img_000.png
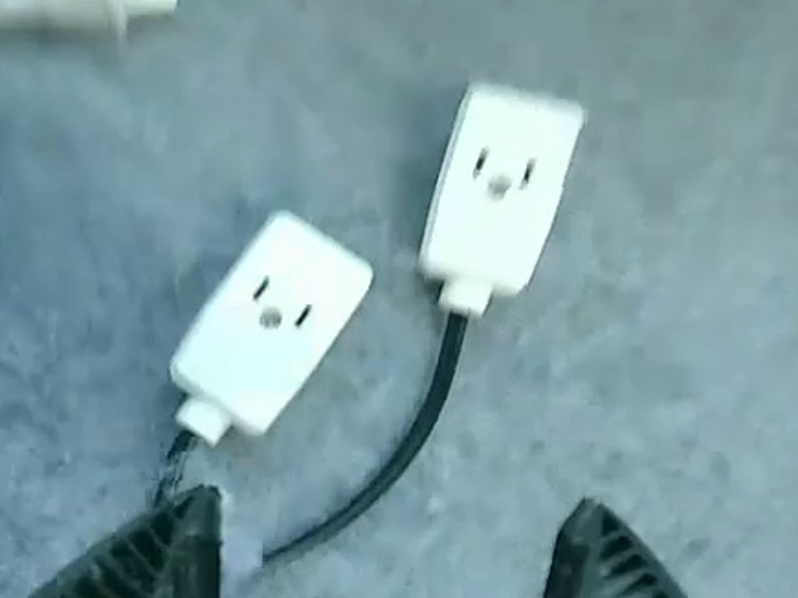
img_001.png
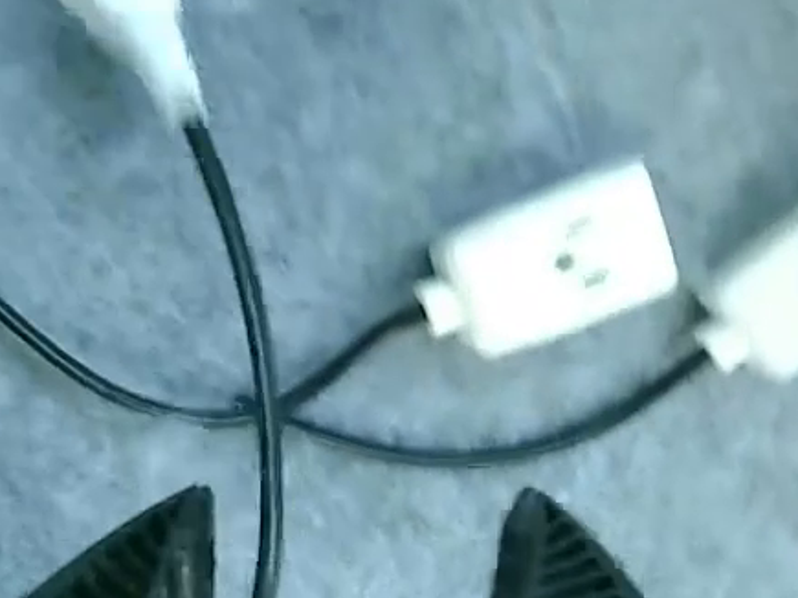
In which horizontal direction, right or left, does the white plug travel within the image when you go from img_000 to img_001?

right

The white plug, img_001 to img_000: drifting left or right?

left

